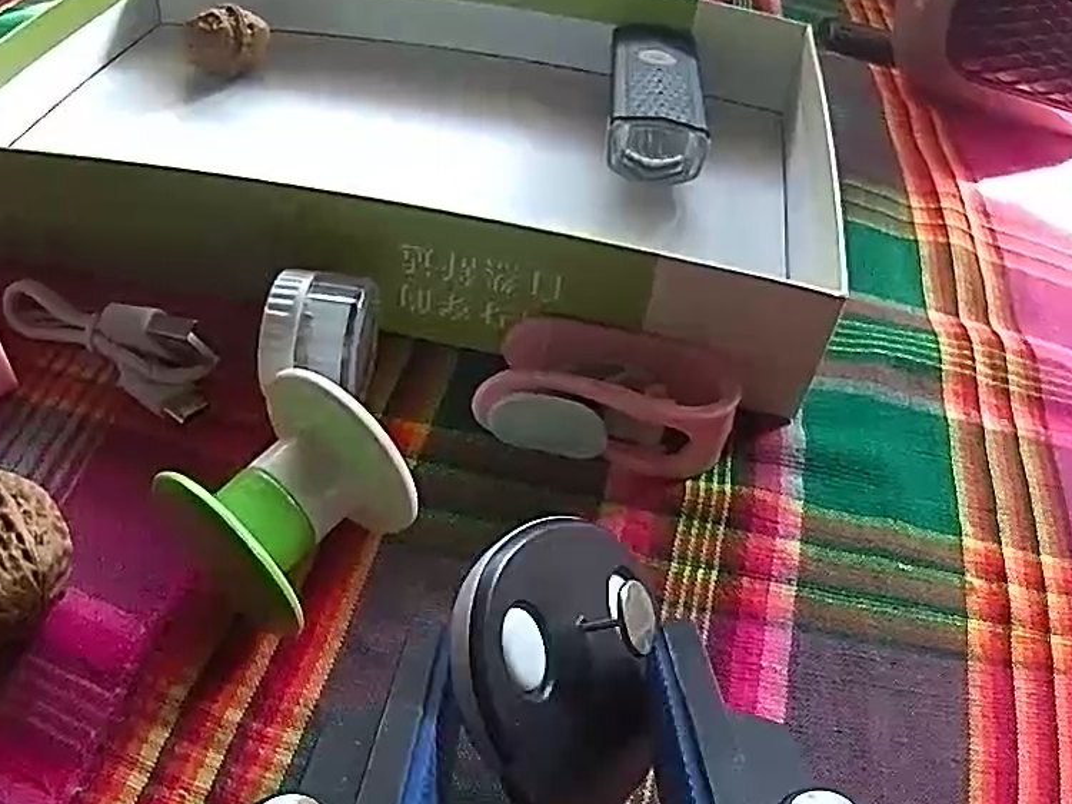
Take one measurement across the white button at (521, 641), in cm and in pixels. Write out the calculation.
Actual span ≈ 1.1 cm
Edge pixels: (515, 607), (532, 693)
Apparent span = √((532 - 515)² + (693 - 607)²) = 88 px
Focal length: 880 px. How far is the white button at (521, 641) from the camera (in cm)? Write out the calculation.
Distance = focal length · actual span / apparent span = 880 · 1.1 / 88 = 11.0 cm
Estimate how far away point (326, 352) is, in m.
0.157
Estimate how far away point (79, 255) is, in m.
0.186
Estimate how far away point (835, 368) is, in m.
0.198
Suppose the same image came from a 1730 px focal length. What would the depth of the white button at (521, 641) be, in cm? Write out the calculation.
Distance = focal length · actual span / apparent span = 1730 · 1.1 / 88 = 21.6 cm
